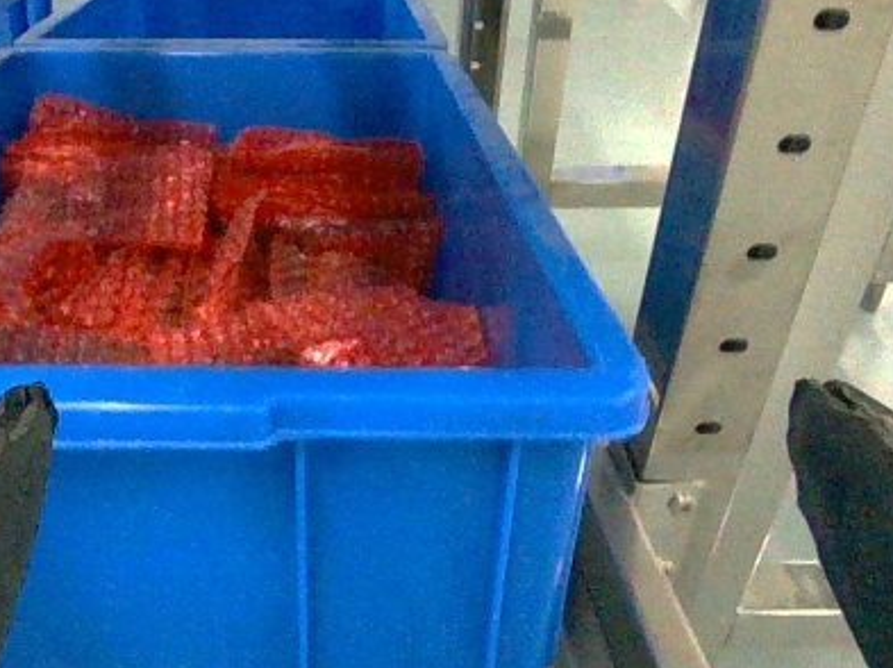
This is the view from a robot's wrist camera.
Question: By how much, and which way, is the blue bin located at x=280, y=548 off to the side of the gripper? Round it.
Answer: left by 3 centimetres

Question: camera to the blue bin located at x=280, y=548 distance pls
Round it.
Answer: 30 centimetres

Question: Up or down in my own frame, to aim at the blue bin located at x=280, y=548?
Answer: down

